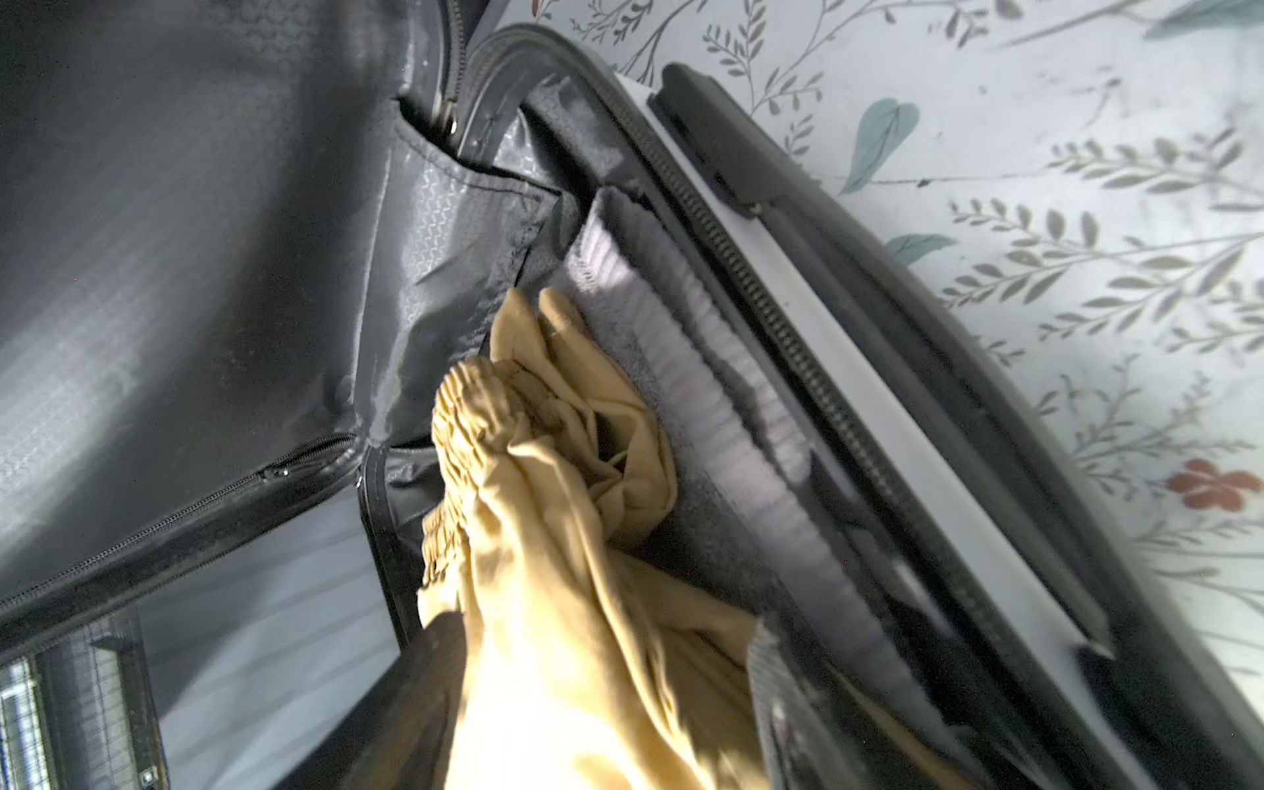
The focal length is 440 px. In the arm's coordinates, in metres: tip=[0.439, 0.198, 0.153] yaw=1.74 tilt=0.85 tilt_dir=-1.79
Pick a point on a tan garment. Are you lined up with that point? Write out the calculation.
Tan garment: at (607, 692)
Going straight down, the gripper lands at: (751, 534)
Error right in the image ≈ -0.006 m
Error up in the image ≈ -0.020 m
Image right, in the arm's axes = (cos(yaw), sin(yaw)) = (cos(1.74), sin(1.74)) = (-0.168, 0.986)
Image up, in the arm's axes = (-sin(yaw), cos(yaw)) = (-0.986, -0.168)
Move = error right × image right + error up × image up = -0.006 × (-0.168, 0.986) + (-0.020) × (-0.986, -0.168) = (0.021, -0.003) m
Goal = tip + move = (0.439, 0.198) + (0.021, -0.003) = (0.460, 0.195) m
Distance to move = √(0.021² + (-0.003)²) = 0.021 m
Lined up (within 0.02 m)? 0.021 ≥ 0.02, so no
